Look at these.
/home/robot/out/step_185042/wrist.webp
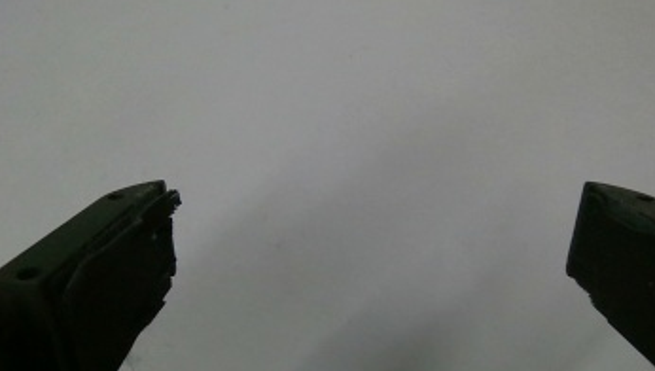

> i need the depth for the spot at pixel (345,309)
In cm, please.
Roughly 14.7cm from the viewpoint.
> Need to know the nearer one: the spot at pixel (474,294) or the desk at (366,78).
The closer one is the spot at pixel (474,294).
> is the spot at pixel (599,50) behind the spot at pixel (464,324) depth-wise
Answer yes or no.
yes
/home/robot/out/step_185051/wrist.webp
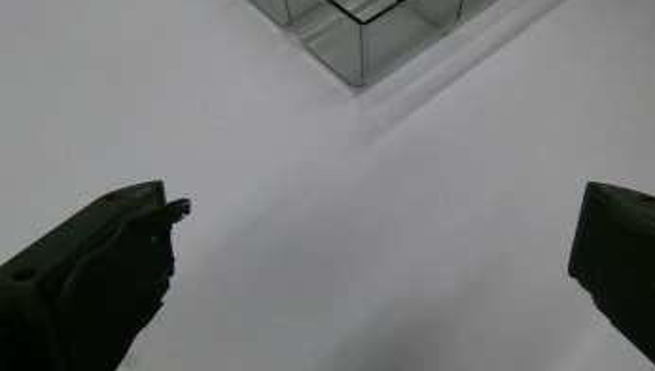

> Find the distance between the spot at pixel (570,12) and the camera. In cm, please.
21.6cm.
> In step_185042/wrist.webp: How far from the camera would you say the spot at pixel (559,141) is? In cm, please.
It's 16.4cm away.
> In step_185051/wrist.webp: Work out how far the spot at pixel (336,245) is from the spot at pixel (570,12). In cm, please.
Roughly 18.0cm in a straight line.
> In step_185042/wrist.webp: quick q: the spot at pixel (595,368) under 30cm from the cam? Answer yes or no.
yes
